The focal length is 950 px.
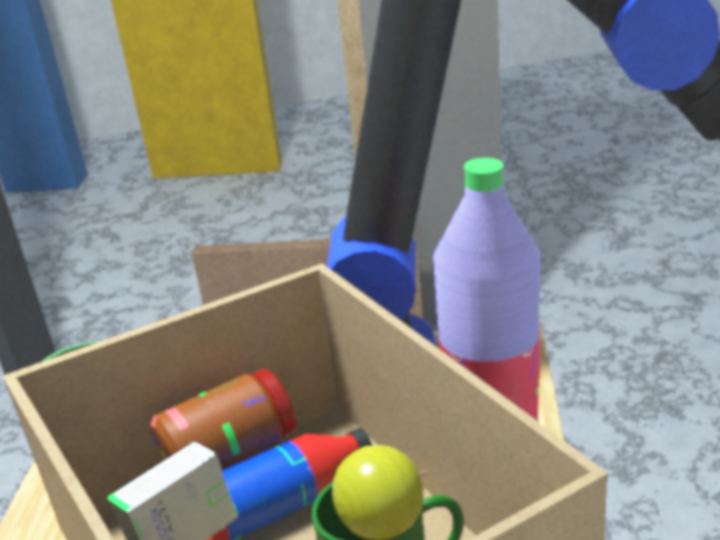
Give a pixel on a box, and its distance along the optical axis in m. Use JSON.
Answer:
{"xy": [174, 508], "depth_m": 0.746}

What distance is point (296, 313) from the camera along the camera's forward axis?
3.059 feet

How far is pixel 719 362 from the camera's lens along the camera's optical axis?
2.262 m

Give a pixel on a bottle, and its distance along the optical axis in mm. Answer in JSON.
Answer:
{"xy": [284, 481], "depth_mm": 836}

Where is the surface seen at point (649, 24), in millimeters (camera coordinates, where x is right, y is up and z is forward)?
(257, 218, 843)

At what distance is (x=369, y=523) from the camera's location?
2.174 ft

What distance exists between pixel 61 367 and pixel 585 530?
45.9 centimetres

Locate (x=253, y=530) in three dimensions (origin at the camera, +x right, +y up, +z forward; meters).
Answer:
(-0.094, -0.231, 0.838)

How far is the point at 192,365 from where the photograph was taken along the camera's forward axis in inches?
35.17

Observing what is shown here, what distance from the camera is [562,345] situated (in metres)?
2.400

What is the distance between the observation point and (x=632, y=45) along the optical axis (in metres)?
0.853

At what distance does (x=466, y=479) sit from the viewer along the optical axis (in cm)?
79.7

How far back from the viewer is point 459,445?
2.583 ft

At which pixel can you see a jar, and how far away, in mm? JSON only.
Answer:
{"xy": [228, 420], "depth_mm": 845}
